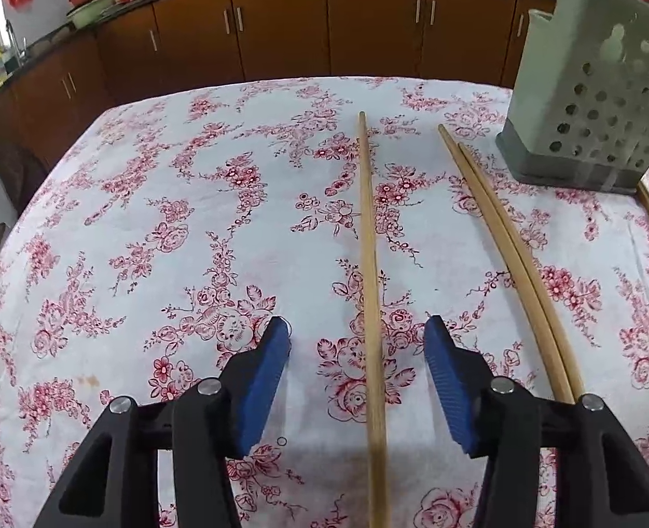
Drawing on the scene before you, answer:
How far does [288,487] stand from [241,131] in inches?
8.88

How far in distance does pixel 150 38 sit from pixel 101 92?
0.382m

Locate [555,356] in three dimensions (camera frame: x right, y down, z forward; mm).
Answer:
(97, 42, 106)

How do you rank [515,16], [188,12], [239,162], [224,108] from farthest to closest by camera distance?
[188,12] → [515,16] → [224,108] → [239,162]

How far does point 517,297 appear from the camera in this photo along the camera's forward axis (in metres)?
0.129

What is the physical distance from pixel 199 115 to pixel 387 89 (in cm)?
16.7

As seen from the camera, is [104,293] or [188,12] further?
[188,12]

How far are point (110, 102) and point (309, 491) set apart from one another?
5.929 feet

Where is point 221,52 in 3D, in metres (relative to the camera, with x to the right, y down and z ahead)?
(-0.466, -0.882, 1.094)

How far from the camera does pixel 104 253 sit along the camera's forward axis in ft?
0.535

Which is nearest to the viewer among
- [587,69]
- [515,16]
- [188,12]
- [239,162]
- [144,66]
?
[587,69]

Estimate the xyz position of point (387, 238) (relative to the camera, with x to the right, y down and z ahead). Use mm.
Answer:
(31, -13, 156)

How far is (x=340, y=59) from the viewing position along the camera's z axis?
1114 mm

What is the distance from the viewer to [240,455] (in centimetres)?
6.7

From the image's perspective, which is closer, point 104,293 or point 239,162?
point 104,293

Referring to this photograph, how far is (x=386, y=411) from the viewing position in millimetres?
109

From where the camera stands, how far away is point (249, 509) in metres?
0.089

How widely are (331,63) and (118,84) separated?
42.84 inches

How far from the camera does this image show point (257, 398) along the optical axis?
8.3 centimetres

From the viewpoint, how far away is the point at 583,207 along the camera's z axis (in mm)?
158

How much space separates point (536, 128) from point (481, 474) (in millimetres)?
182

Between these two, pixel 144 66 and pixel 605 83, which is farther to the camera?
pixel 144 66

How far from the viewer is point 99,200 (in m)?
0.194
